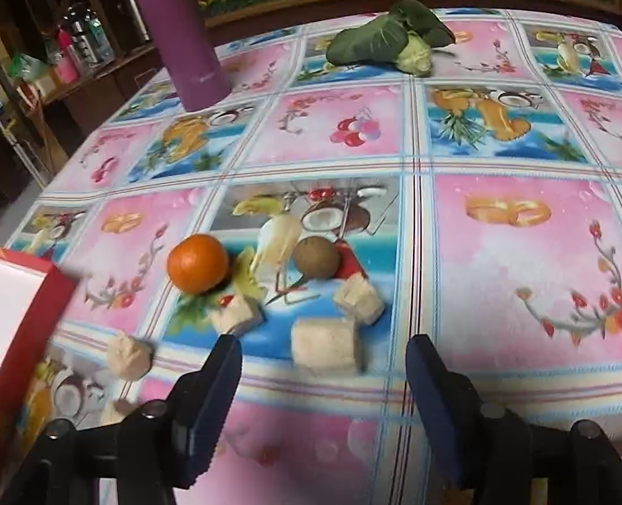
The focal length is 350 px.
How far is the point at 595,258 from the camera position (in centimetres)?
14.5

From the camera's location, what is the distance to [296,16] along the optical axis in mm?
1014

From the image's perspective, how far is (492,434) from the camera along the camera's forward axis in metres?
0.061

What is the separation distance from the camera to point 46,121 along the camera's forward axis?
4.819ft

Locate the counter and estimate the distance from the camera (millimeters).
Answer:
(523, 279), 151 millimeters

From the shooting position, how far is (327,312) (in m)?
0.168

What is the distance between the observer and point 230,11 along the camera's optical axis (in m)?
1.064

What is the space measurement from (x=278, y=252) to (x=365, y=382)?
92 millimetres

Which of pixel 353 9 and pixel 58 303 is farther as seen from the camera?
pixel 353 9

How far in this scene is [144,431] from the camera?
65 mm

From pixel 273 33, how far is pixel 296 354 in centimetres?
50.0

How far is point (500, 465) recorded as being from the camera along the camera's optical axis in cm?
5.2

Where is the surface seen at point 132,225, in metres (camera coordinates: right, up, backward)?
(-0.147, 0.022, -0.260)

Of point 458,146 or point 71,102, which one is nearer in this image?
point 458,146

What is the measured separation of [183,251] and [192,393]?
0.355ft

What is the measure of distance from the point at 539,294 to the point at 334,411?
0.368ft

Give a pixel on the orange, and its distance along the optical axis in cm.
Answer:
[197,262], 17.5 cm

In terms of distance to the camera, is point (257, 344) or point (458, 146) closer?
point (257, 344)

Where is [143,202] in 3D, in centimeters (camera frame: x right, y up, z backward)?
(-14.6, 4.3, -27.6)
